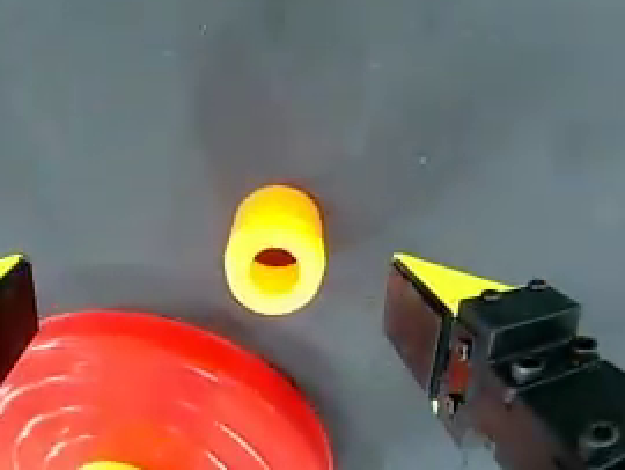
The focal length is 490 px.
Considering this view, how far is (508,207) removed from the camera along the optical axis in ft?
0.604

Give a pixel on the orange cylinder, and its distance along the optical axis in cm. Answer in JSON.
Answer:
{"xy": [274, 251], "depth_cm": 14.1}

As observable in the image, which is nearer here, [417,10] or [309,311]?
[417,10]

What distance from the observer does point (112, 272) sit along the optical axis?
18.4 cm

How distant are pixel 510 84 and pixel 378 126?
0.184ft

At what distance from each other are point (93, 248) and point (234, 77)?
88mm

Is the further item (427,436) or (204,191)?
(427,436)

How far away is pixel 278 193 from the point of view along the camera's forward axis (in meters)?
0.171

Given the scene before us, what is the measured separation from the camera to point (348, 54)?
169 millimetres

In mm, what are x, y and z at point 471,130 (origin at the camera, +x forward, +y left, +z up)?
(177, -61, 36)

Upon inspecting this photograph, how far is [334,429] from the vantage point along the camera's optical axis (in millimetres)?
203

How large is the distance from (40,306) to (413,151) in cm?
16.5

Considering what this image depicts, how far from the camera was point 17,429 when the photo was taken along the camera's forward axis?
17.5cm

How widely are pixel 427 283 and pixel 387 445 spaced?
134 millimetres

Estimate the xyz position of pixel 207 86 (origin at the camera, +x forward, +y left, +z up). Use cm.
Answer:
(17.0, 3.8, 5.4)

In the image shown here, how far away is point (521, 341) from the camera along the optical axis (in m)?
0.079

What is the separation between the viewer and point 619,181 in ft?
0.605
